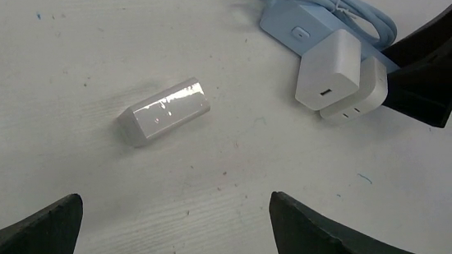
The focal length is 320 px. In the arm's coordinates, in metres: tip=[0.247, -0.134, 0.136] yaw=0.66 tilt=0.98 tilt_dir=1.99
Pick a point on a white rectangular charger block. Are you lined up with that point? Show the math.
White rectangular charger block: pixel (151, 117)
Where the gripper would land if lowered vertically: (130, 186)
Gap right in the picture: about 0.005 m
Gap up in the picture: about 0.048 m
Picture right, in the arm's axes = (cos(yaw), sin(yaw)) = (cos(0.66), sin(0.66)) = (0.790, 0.613)
Picture up, in the arm's axes = (-sin(yaw), cos(yaw)) = (-0.613, 0.790)
Move = gap right * picture right + gap up * picture up = 0.005 * (0.790, 0.613) + 0.048 * (-0.613, 0.790) = (-0.025, 0.041) m
New position = tip + move = (0.247, -0.134) + (-0.025, 0.041) = (0.222, -0.093) m
Length of the move = sqrt((-0.025)^2 + 0.041^2) = 0.048 m
Lined up (within 0.02 m)? 0.048 >= 0.02, so no
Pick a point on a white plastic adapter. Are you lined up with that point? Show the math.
White plastic adapter: pixel (330, 66)
Where the gripper would land if lowered vertically: (130, 186)
Gap right in the picture: about 0.166 m
Gap up in the picture: about 0.106 m
Picture right, in the arm's axes = (cos(yaw), sin(yaw)) = (cos(0.66), sin(0.66)) = (0.790, 0.613)
Picture up, in the arm's axes = (-sin(yaw), cos(yaw)) = (-0.613, 0.790)
Move = gap right * picture right + gap up * picture up = 0.166 * (0.790, 0.613) + 0.106 * (-0.613, 0.790) = (0.066, 0.185) m
New position = tip + move = (0.247, -0.134) + (0.066, 0.185) = (0.313, 0.051) m
Length of the move = sqrt(0.066^2 + 0.185^2) = 0.196 m
Lined up (within 0.02 m)? 0.196 >= 0.02, so no
